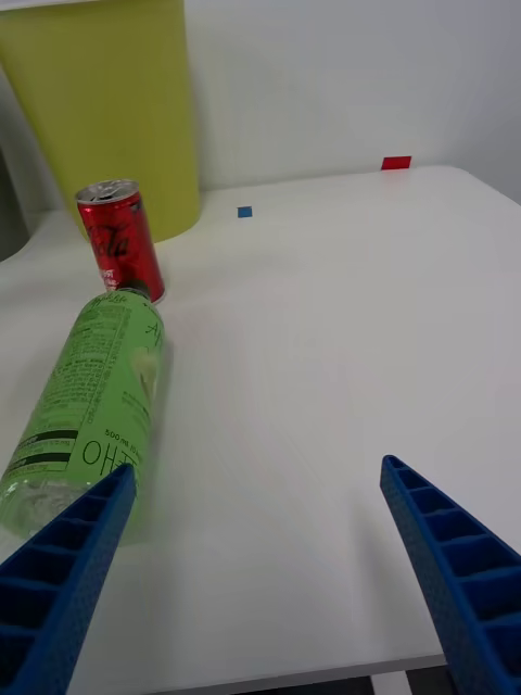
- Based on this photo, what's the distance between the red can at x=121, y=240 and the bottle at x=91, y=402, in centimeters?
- 17.8 centimeters
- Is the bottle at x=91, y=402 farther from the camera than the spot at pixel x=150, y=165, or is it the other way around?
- the spot at pixel x=150, y=165
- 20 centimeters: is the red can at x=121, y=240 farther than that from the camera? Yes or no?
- yes
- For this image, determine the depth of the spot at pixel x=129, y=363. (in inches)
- 9.9 inches
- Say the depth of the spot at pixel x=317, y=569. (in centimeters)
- 20.2 centimeters
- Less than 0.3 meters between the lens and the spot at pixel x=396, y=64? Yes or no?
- no
